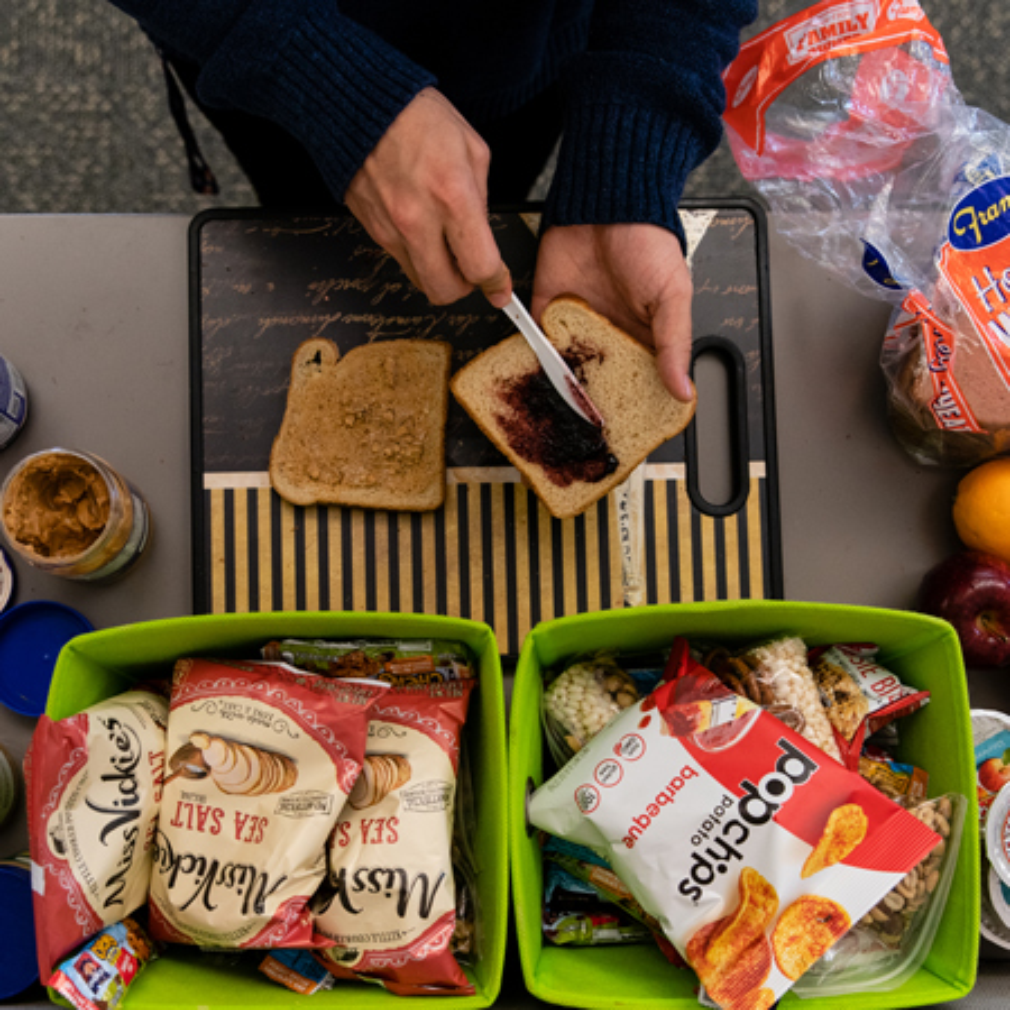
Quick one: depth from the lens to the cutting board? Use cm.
around 76.9cm
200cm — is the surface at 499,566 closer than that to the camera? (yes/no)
yes
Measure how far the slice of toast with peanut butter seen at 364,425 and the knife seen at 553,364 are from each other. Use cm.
around 12.8cm
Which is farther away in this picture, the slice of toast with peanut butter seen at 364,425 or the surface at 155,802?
the slice of toast with peanut butter seen at 364,425
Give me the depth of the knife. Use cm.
around 73.4cm
